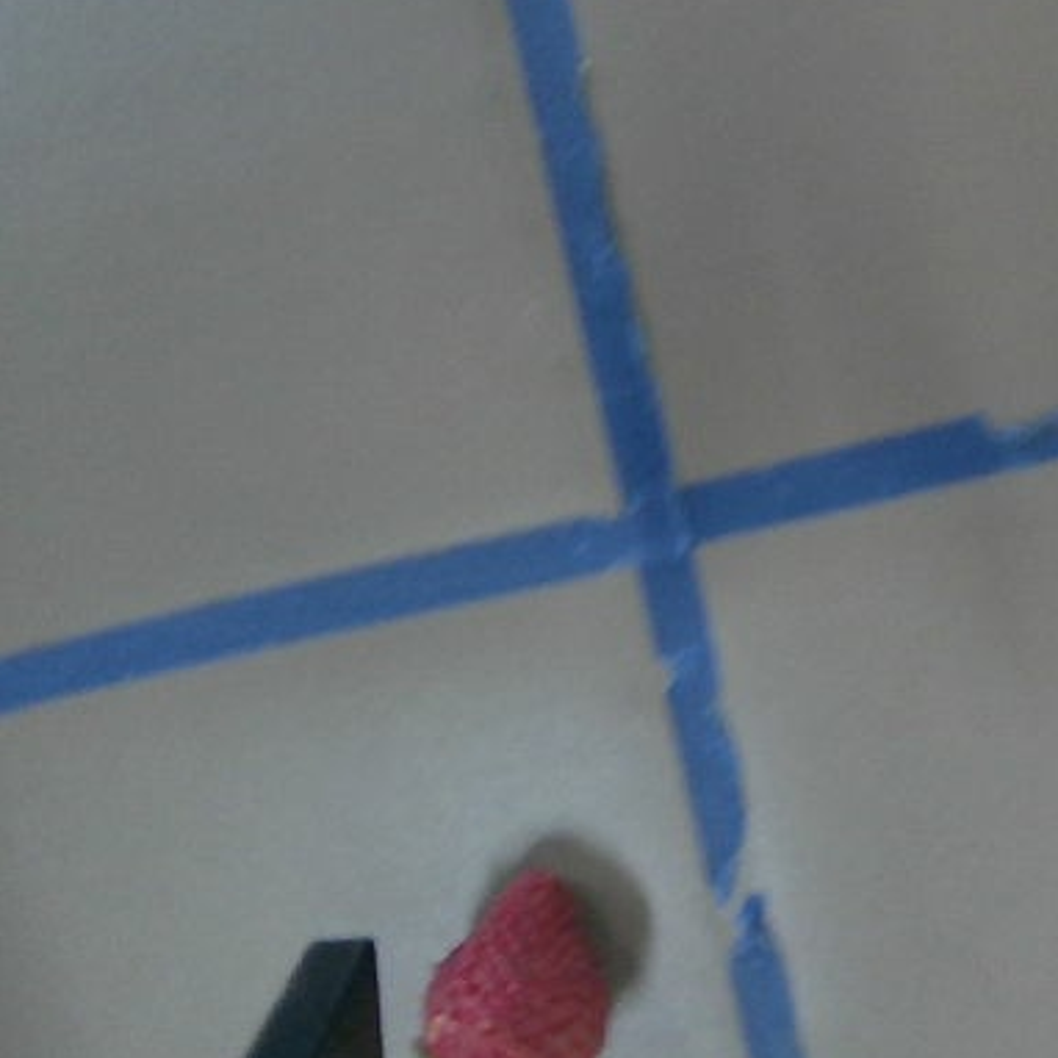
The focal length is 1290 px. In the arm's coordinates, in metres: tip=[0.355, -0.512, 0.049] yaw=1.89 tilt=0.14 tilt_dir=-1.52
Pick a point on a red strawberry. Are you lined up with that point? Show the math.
Red strawberry: at (516, 1006)
Where the gripper would land: (786, 824)
Offset right in the picture ≈ -0.042 m
Offset up in the picture ≈ -0.024 m
Picture right, in the arm's axes = (cos(yaw), sin(yaw)) = (cos(1.89), sin(1.89)) = (-0.314, 0.949)
Picture up, in the arm's axes = (-sin(yaw), cos(yaw)) = (-0.949, -0.314)
Move = offset right * picture right + offset up * picture up = -0.042 * (-0.314, 0.949) + (-0.024) * (-0.949, -0.314) = (0.036, -0.032) m
Goal = tip + move = (0.355, -0.512) + (0.036, -0.032) = (0.391, -0.544) m
Distance to move = sqrt(0.036^2 + (-0.032)^2) = 0.048 m
Lined up (within 0.02 m)? 0.048 >= 0.02, so no
